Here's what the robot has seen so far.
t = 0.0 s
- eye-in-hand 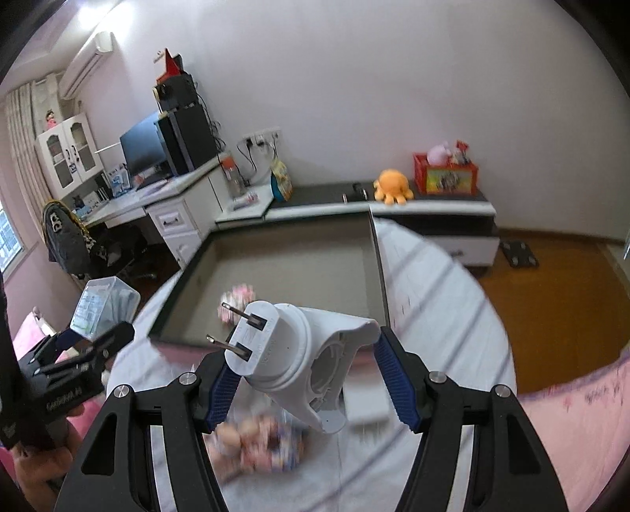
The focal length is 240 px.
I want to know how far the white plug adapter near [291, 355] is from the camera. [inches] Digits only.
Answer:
3.2
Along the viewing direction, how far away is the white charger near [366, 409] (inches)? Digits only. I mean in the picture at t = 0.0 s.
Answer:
7.0
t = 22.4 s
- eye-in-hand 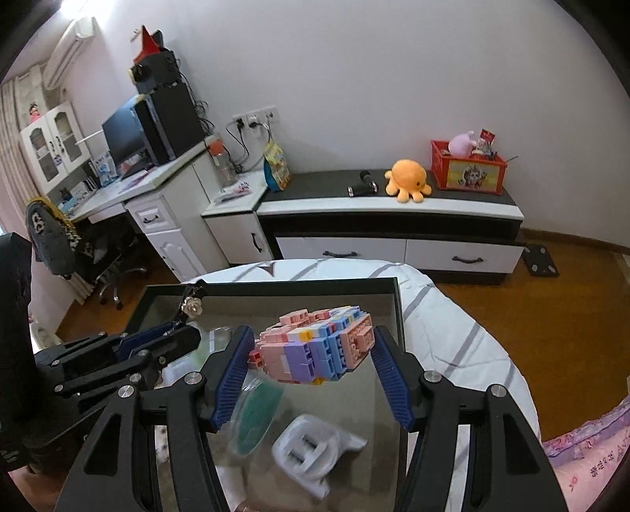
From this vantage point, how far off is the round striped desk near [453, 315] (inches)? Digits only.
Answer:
8.1
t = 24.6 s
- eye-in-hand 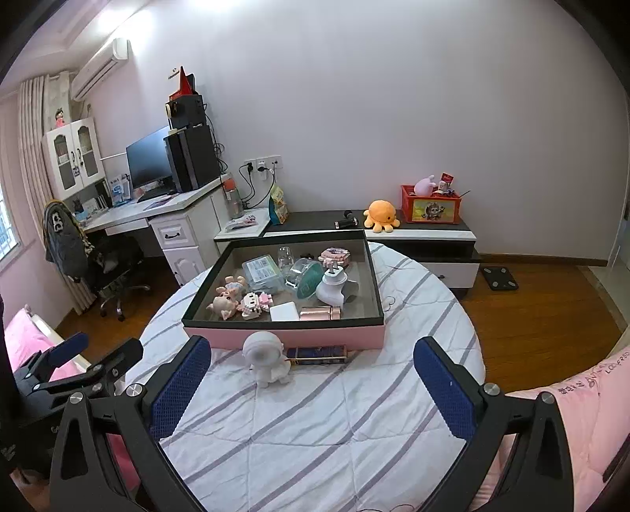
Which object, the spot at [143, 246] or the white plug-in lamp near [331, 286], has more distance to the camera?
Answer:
spot at [143, 246]
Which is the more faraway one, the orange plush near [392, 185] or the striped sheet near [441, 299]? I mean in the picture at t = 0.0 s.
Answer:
orange plush
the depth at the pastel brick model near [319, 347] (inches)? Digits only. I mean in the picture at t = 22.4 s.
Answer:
3.4
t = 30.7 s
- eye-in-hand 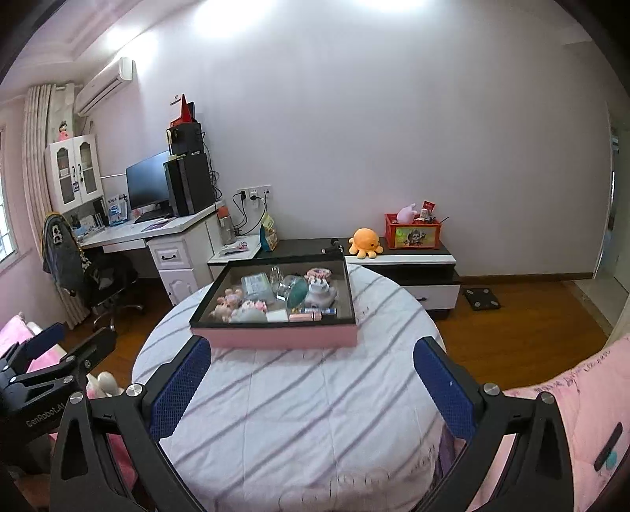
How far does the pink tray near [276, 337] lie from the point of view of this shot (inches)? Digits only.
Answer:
14.5
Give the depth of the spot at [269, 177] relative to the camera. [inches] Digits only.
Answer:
58.8
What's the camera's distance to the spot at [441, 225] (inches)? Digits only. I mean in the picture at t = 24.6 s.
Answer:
47.0
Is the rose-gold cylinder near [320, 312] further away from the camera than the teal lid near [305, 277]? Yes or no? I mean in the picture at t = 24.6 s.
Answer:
no
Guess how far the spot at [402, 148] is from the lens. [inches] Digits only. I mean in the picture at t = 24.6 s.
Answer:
47.9
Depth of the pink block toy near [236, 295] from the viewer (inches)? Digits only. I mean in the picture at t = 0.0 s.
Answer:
12.0
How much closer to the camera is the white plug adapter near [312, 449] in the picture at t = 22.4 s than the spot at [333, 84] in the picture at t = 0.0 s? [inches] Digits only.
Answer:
34.7
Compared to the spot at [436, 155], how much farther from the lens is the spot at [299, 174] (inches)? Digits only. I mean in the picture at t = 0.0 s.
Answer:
15.4
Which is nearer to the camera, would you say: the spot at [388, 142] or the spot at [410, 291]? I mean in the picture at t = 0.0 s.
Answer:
spot at [410, 291]
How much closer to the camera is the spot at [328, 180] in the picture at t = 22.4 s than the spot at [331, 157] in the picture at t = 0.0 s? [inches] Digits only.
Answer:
7.5
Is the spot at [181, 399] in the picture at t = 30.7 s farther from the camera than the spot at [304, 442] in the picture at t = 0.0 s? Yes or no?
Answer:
no
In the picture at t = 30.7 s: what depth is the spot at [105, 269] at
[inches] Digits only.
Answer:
54.6
